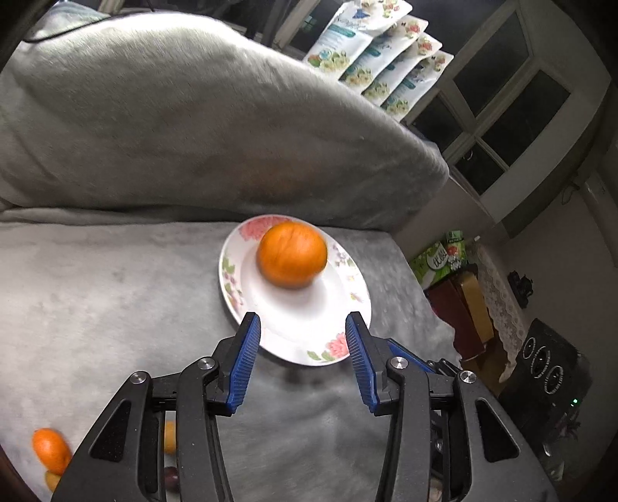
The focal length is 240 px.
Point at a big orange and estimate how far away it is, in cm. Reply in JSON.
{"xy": [292, 253], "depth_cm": 23.2}
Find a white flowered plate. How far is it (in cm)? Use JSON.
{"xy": [303, 323], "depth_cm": 24.8}
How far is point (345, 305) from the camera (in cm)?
27.7
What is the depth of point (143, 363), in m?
0.144
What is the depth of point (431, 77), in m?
0.343
